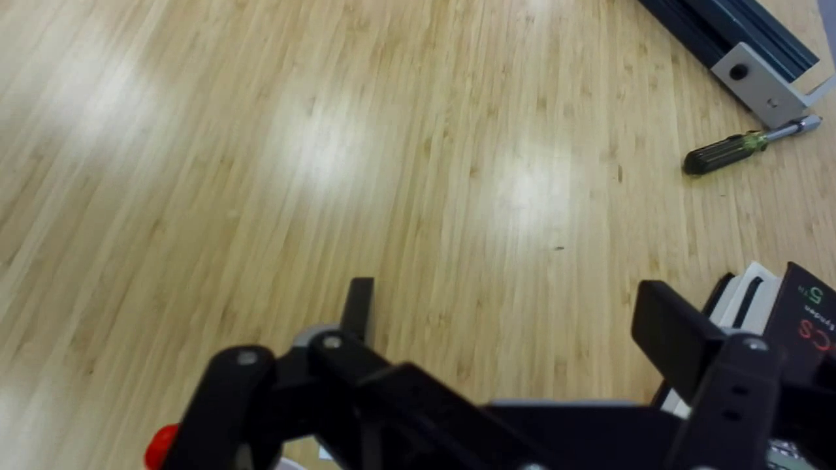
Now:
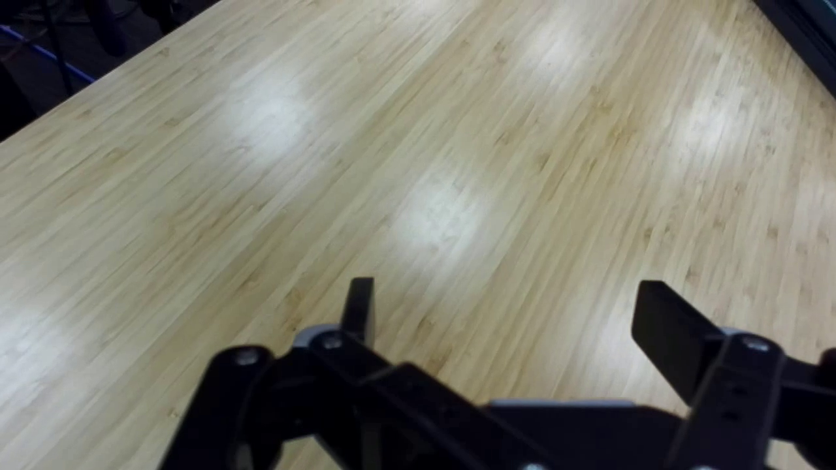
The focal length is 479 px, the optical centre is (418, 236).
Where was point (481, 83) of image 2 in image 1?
[221, 34]
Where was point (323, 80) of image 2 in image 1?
[31, 88]
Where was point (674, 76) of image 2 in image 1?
out of view
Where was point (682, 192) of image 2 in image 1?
[456, 88]
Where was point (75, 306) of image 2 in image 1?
out of view
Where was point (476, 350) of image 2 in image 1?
[284, 316]
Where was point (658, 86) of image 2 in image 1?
out of view
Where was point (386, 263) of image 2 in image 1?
[168, 266]
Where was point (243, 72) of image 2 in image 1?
out of view
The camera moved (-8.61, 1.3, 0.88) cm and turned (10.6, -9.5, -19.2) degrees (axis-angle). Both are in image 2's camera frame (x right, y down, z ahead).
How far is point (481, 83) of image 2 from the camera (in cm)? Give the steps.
In image 1: (221, 34)
Lens distortion: small
With the camera's turn undone = (221, 34) rotated by (-10.6, 9.5, 19.2) degrees = (371, 102)
Parallax in x = 371 - 481 = -110 px
Pixels from centre = 371 - 418 = -47 px
Depth = (focal length * move right - pixels from centre * move ahead) / parallax = (479 * (-8.61) - (-47) * 0.88) / (-110) = (-4124.19 - (-41.36)) / (-110) = -4082.83 / (-110) = 37.1 cm
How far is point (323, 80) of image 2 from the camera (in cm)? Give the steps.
In image 1: (31, 88)
Lens distortion: small
With the camera's turn undone = (31, 88) rotated by (-10.6, 9.5, 19.2) degrees = (207, 101)
Parallax in x = 207 - 323 = -116 px
Pixels from centre = 207 - 418 = -211 px
Depth = (focal length * move right - pixels from centre * move ahead) / parallax = (479 * (-8.61) - (-211) * 0.88) / (-116) = (-4124.19 - (-185.68)) / (-116) = -3938.51 / (-116) = 34.0 cm
